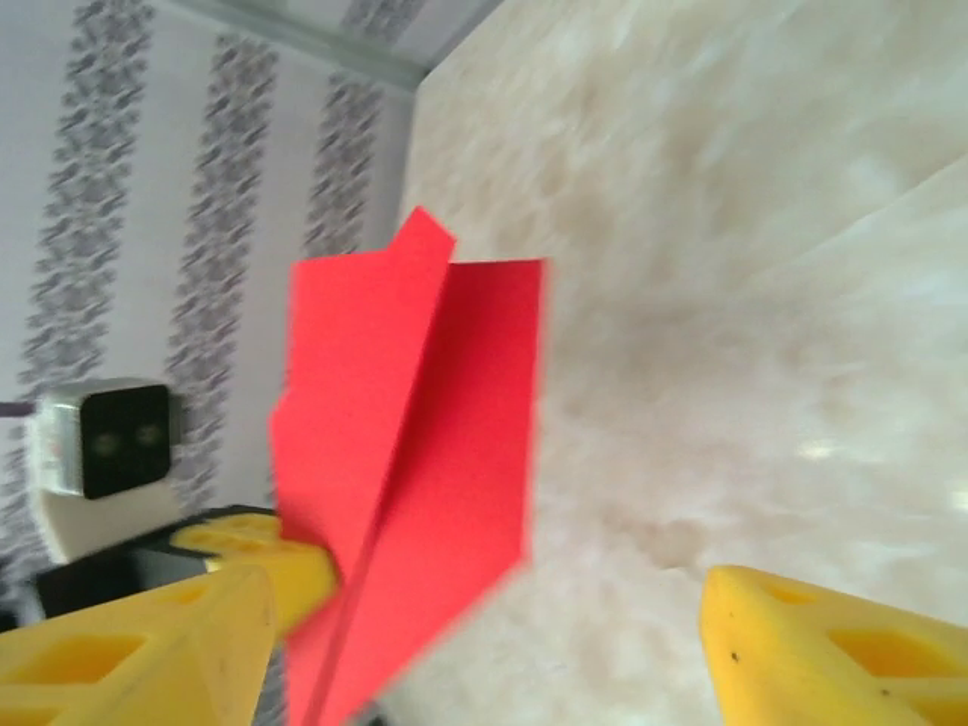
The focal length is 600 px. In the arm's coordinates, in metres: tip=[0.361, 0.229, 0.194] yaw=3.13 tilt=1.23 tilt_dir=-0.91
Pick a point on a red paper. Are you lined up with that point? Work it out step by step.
Red paper: pixel (416, 456)
Where the gripper would land, going straight down: right of the image
Error right in the image ≈ -0.081 m
Error up in the image ≈ 0.041 m
Image right, in the arm's axes = (cos(yaw), sin(yaw)) = (cos(3.13), sin(3.13)) = (-1.000, 0.012)
Image up, in the arm's axes = (-sin(yaw), cos(yaw)) = (-0.012, -1.000)
Move = error right · image right + error up · image up = -0.081 · (-1.000, 0.012) + 0.041 · (-0.012, -1.000) = (0.081, -0.042) m
Target = tip + move = (0.361, 0.229) + (0.081, -0.042) = (0.442, 0.187) m
Length of the move = √(0.081² + (-0.042)²) = 0.091 m
Lined up (within 0.02 m)? 0.091 ≥ 0.02, so no
